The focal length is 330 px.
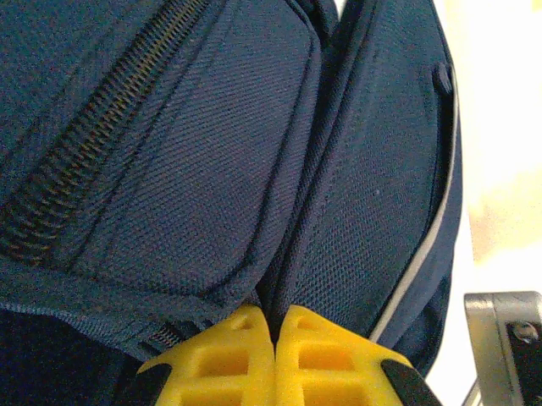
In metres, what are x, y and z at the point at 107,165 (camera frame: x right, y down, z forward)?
(-0.039, -0.008, 0.077)

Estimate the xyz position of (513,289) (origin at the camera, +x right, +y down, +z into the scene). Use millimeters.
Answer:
(430, 158, 586)

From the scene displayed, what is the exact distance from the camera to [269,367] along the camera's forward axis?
63 millimetres

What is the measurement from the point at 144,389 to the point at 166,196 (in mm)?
42

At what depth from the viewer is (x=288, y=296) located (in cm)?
9.4

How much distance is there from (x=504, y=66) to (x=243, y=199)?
669 millimetres

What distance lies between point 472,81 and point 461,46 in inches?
2.75

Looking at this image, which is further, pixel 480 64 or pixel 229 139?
pixel 480 64

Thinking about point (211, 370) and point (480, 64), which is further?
point (480, 64)

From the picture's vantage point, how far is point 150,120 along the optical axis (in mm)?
84

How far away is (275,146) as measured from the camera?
104 mm

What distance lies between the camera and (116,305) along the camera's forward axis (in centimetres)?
7.1

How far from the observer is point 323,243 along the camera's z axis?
10.7 centimetres

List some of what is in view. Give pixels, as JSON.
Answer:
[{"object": "coarse dark zipper", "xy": [93, 144]}]

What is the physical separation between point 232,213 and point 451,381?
0.521m

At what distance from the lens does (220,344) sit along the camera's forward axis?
72 millimetres

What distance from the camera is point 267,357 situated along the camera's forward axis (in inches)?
2.59
